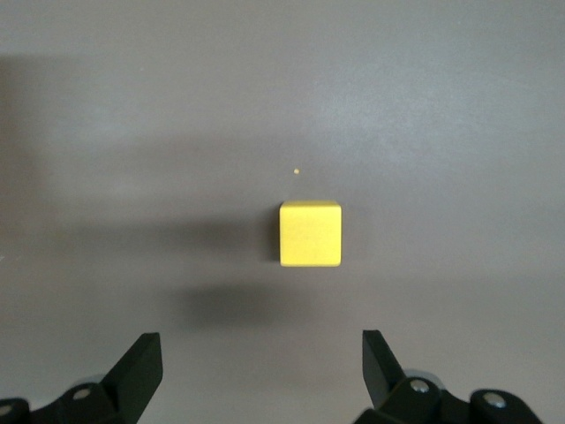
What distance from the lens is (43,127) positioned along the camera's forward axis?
1.024ft

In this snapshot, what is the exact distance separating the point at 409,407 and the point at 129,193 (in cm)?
29.3

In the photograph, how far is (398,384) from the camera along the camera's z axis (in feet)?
0.357

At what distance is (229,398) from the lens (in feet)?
1.087

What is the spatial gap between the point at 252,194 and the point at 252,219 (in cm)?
2.2

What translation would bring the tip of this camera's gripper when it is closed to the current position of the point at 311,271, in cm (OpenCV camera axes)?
(3.5, -0.6, 15.0)

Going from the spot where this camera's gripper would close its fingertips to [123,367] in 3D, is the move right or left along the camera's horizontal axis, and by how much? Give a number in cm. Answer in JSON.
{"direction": "left", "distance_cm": 4.6}

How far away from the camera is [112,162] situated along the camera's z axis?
1.025 feet

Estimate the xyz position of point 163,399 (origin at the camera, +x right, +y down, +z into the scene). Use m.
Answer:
(-0.119, 0.184, 0.334)

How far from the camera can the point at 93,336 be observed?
0.332 m

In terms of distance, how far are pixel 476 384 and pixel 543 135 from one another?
23.3 centimetres

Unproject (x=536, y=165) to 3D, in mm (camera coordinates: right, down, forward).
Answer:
(219, -42, 294)

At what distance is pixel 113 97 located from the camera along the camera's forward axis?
306 mm

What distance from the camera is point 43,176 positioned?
317mm

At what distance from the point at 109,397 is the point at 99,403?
1.2 cm

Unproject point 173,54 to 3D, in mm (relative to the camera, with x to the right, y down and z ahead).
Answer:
(-98, -140, 299)

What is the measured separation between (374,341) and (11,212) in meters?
0.353

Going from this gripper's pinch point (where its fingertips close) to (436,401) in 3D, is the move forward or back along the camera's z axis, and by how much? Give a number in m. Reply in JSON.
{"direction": "back", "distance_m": 0.066}

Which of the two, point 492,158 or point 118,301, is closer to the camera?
point 492,158

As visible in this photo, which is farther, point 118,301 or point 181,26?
point 118,301

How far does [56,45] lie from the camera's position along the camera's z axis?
304mm

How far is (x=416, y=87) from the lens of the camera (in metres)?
0.292

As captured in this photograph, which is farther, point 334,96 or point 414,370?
point 414,370

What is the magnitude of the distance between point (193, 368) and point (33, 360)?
163mm

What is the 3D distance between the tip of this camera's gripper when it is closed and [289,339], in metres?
0.169
